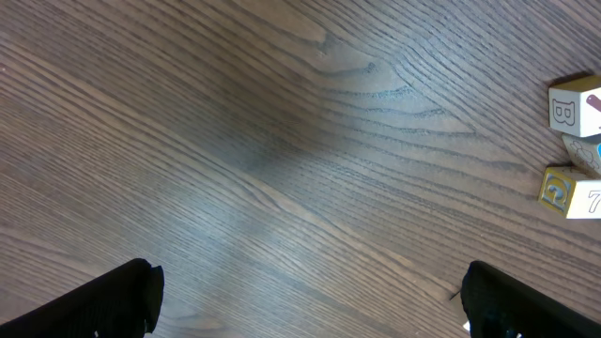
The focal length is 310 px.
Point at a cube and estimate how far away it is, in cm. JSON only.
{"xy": [575, 97], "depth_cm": 19.2}
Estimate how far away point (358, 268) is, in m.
0.28
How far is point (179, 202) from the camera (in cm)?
26.0
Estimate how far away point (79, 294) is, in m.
0.07
